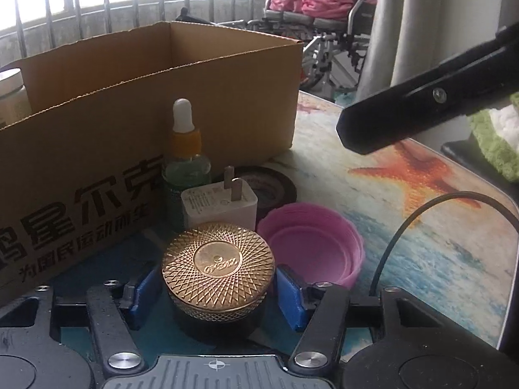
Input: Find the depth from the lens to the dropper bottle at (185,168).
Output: 7.2 inches
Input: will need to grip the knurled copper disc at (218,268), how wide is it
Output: 1.8 inches
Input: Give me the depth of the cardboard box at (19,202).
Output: 5.5 inches
